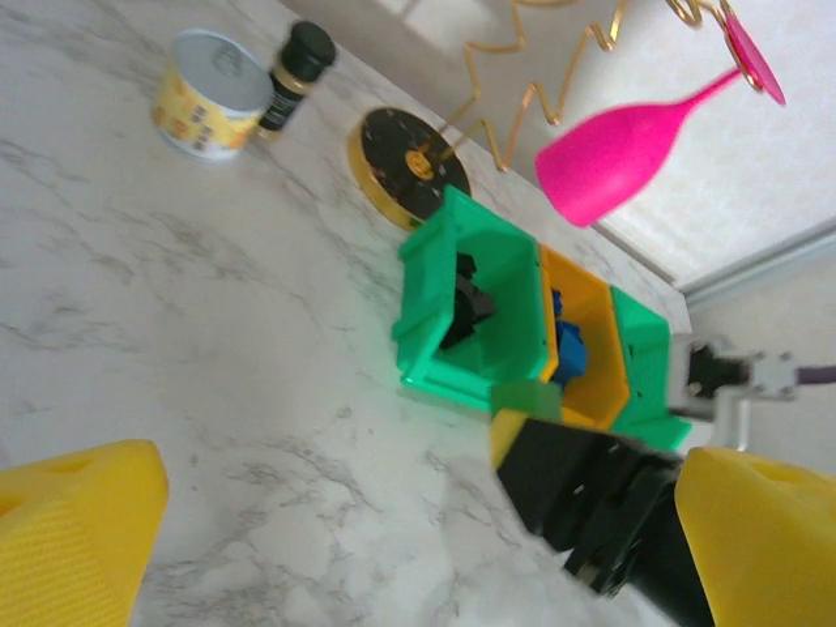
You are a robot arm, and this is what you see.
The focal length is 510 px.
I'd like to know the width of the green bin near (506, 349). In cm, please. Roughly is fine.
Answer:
13 cm
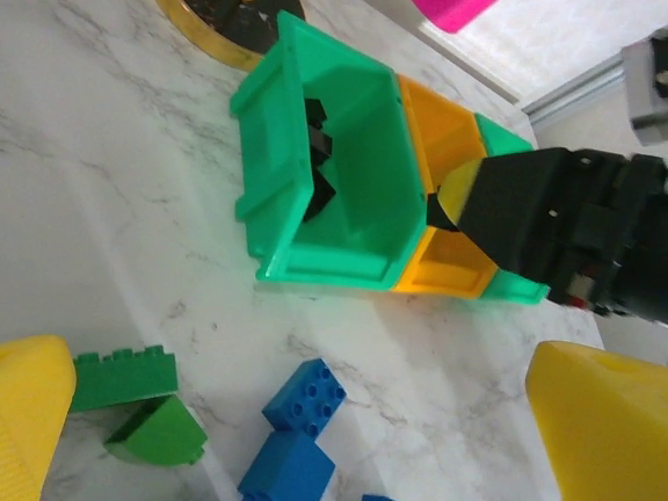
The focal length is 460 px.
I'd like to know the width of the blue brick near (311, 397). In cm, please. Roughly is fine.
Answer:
5 cm
